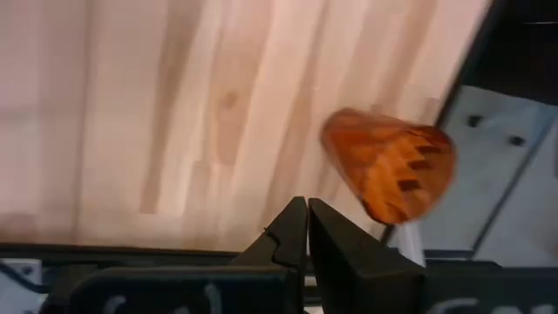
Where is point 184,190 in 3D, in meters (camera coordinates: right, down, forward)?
(-0.104, 0.033, 0.302)

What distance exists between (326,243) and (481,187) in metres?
1.842

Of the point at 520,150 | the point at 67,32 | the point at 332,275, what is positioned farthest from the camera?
the point at 520,150

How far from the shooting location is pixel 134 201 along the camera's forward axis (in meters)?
0.289

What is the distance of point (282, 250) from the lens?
0.212ft

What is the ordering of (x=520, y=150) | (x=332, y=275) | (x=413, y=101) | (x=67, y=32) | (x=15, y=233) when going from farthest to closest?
1. (x=520, y=150)
2. (x=413, y=101)
3. (x=15, y=233)
4. (x=67, y=32)
5. (x=332, y=275)

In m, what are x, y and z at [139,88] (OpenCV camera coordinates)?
(-0.126, -0.063, 0.249)

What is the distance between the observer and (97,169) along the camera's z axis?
0.265m

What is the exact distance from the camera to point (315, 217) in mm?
87

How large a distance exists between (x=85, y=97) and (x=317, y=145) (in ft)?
0.764

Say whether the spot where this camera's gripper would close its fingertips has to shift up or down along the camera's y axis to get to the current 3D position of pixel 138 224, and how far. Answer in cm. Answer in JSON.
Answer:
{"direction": "down", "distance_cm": 5.0}

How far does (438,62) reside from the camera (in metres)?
0.331

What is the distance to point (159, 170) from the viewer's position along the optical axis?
0.284 metres

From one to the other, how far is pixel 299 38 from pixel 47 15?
20.4cm

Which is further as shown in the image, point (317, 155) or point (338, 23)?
point (317, 155)

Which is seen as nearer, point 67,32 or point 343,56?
point 67,32

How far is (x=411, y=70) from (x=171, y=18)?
0.261m

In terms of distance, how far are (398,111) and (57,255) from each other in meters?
0.400

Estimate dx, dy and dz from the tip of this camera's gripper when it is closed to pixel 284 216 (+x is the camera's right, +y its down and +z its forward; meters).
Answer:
(-0.009, -0.002, -0.023)

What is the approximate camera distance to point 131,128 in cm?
26.0

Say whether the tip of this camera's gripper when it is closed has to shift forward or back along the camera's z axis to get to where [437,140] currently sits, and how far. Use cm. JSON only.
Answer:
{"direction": "forward", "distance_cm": 12.3}

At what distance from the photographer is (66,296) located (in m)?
0.239

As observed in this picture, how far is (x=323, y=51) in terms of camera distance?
0.288 m

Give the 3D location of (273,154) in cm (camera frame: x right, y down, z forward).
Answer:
(-0.9, -0.6, 31.8)

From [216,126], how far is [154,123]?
2.27 inches

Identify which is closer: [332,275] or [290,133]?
[332,275]

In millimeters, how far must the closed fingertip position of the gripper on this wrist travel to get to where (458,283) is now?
76
